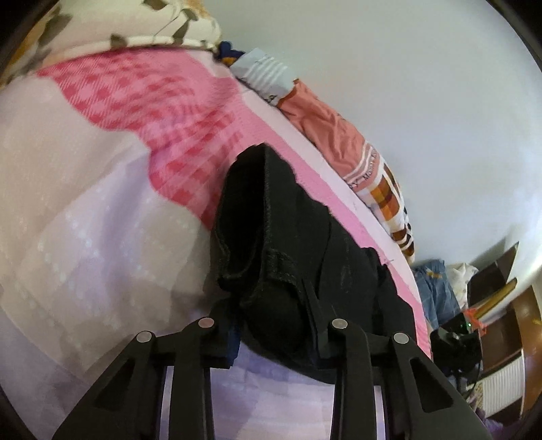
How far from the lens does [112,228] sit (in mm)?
79

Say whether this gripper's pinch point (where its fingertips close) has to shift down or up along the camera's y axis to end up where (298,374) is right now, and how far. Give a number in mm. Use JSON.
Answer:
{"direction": "down", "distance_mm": 78}

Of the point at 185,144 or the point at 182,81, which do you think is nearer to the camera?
the point at 185,144

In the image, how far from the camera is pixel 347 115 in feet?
1.911

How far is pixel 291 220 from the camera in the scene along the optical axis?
12.6 cm

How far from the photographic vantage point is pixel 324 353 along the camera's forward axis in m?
0.065

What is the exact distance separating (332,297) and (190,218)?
0.141 m

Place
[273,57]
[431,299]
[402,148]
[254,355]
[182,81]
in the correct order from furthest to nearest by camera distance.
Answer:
[431,299]
[402,148]
[273,57]
[182,81]
[254,355]

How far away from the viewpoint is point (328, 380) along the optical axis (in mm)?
140

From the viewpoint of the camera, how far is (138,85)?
0.462ft

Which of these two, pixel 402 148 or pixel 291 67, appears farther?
pixel 402 148

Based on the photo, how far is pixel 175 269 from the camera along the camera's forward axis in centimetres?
11.4

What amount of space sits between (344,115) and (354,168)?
8.19 inches

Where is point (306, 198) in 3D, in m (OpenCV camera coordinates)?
(0.032, -0.028, 0.189)

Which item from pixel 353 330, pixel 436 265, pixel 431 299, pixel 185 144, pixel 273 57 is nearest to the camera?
pixel 353 330

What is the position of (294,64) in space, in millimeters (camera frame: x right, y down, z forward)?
(69, -501, 487)

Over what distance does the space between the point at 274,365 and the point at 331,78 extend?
704mm

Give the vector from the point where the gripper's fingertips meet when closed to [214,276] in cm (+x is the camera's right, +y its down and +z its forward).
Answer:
(-3.8, -0.3, 0.1)

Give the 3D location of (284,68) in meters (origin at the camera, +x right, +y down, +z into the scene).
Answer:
(0.031, -0.423, 0.430)

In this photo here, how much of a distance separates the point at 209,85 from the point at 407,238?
2.853ft

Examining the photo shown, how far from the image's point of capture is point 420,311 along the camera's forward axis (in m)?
0.644

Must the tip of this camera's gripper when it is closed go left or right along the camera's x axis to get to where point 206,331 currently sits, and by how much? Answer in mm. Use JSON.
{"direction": "left", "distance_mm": 25}

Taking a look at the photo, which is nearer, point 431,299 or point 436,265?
point 431,299

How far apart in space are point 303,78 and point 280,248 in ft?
2.088

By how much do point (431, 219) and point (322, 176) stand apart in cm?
79.9

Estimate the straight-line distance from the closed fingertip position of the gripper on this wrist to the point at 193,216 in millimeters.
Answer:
72

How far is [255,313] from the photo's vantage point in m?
0.087
